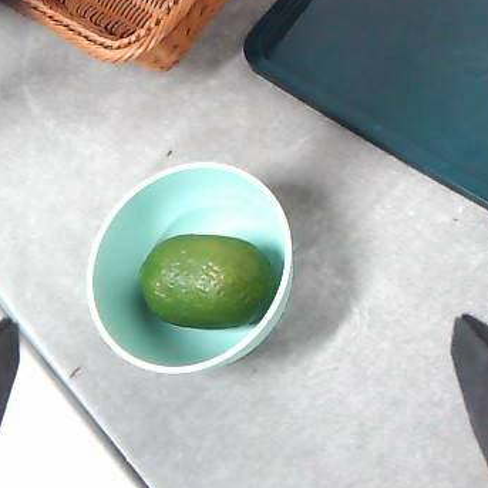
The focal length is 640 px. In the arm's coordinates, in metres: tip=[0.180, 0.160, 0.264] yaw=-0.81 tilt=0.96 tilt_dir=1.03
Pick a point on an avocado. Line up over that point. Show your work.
Avocado: at (208, 280)
Where the gripper would land: (406, 479)
Offset right in the image ≈ -0.085 m
Offset up in the image ≈ 0.092 m
Image right, in the arm's axes = (cos(yaw), sin(yaw)) = (cos(-0.81), sin(-0.81)) = (0.689, -0.724)
Image up, in the arm's axes = (-sin(yaw), cos(yaw)) = (0.724, 0.689)
Move = offset right × image right + offset up × image up = -0.085 × (0.689, -0.724) + 0.092 × (0.724, 0.689) = (0.008, 0.125) m
Goal = tip + move = (0.180, 0.160) + (0.008, 0.125) = (0.188, 0.285) m
Length of the move = √(0.008² + 0.125²) = 0.125 m
Lined up before the move (within 0.02 m)? 0.125 ≥ 0.02, so no
